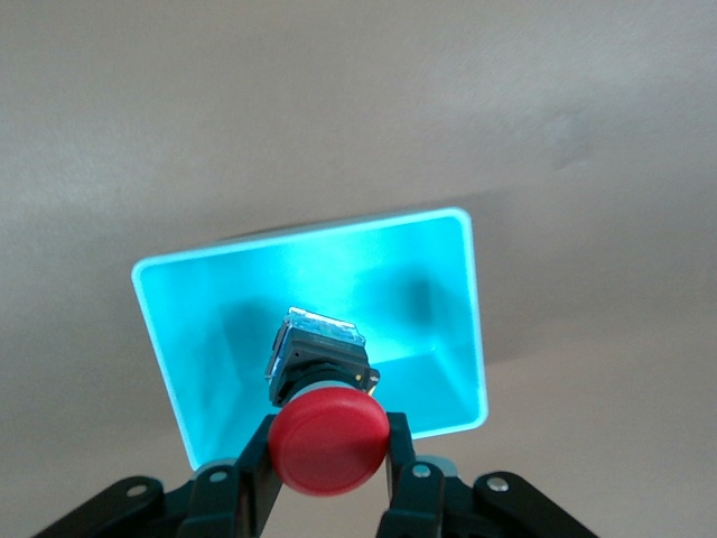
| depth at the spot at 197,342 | 22.2 cm |
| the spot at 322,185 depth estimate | 24.4 cm |
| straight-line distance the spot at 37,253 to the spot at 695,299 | 40.3 cm |
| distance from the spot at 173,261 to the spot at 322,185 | 9.4 cm |
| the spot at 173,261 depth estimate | 18.7 cm |
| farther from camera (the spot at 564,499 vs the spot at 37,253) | the spot at 564,499 |
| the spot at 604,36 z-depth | 23.5 cm |
